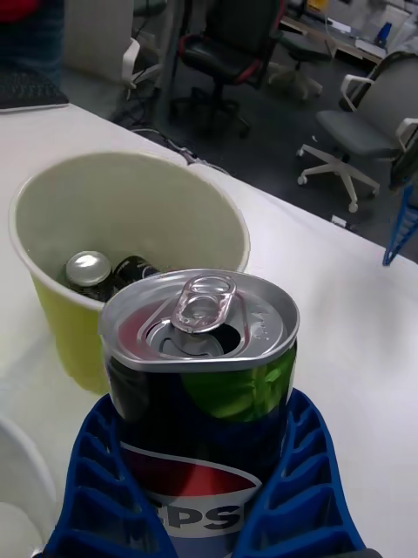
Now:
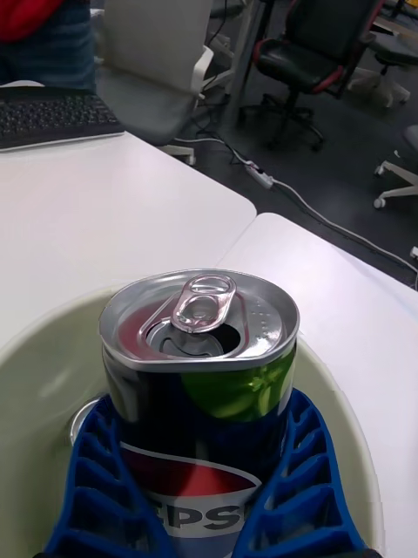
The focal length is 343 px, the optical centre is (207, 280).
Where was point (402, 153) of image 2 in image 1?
[318, 137]
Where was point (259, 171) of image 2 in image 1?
[194, 156]
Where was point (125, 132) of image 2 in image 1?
[70, 104]
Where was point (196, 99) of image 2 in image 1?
[128, 89]
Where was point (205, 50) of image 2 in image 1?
[132, 41]
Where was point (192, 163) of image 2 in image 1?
hidden
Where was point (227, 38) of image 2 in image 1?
[152, 35]
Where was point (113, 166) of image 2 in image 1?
[65, 129]
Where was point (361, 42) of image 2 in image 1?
[271, 37]
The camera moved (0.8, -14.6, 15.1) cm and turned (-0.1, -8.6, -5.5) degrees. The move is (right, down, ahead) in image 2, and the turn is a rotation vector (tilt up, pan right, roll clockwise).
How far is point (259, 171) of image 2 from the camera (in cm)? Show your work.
Same point in image 1: (194, 156)
Lens distortion: small
Without the rotation = (194, 156) rotated by (0.1, 8.6, 5.5) degrees = (258, 156)
Parallax in y = 156 - 171 = -15 px
Pixels from centre = 156 - 280 = -124 px
Depth = (focal length * move down - pixels from centre * move ahead) / parallax = (343 * (-14.6) - (-124) * 15.1) / (-15) = (-5007.8 - (-1872.4)) / (-15) = -3135.4 / (-15) = 209.0 cm
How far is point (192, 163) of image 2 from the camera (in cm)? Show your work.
Same point in image 1: hidden, so can't triangulate
Depth: about 206.3 cm
